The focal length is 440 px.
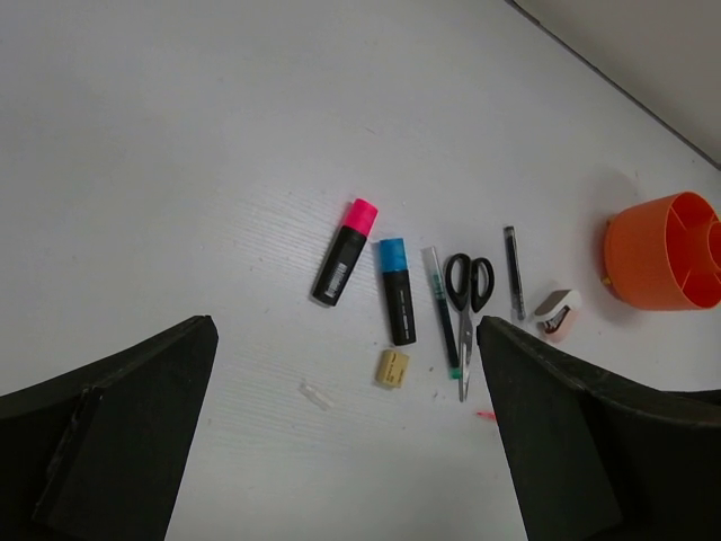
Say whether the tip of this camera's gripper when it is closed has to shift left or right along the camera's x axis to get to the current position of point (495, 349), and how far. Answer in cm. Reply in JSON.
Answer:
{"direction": "right", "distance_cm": 4.6}

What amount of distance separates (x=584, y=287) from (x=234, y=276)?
449 millimetres

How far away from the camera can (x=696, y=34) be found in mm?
582

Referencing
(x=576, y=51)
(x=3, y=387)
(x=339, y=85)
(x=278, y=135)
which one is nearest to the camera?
(x=3, y=387)

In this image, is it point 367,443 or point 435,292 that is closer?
point 367,443

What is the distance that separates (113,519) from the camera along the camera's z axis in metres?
0.09

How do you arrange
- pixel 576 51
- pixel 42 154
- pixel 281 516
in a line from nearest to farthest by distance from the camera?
pixel 42 154
pixel 281 516
pixel 576 51

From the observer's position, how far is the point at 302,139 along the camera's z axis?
41.4 centimetres

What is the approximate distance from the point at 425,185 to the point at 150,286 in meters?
0.29

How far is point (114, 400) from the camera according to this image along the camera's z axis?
3.55 inches

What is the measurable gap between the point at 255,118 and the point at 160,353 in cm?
33.0

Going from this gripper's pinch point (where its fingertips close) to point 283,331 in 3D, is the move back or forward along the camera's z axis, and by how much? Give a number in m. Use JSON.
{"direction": "forward", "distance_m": 0.235}

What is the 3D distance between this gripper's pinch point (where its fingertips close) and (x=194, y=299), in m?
0.24

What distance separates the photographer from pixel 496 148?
0.53 m

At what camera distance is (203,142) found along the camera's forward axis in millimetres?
371

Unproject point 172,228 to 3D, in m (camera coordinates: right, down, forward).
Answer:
(-0.153, -0.039, 0.352)

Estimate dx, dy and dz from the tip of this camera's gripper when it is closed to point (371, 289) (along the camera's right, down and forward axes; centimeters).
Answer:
(1.3, -0.4, 28.0)

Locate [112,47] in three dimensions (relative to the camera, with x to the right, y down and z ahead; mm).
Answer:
(-200, -182, 346)

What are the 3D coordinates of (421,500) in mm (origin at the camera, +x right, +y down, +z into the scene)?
(57, 219, 429)

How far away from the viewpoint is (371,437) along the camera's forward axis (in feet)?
1.35

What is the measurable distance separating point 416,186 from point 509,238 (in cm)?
13.7

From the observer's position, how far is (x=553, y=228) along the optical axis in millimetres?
562

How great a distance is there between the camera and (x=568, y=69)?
0.62 metres

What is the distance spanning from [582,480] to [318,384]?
328 mm

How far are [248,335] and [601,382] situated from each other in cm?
31.9

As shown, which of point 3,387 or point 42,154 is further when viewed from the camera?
point 42,154

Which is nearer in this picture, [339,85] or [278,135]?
[278,135]
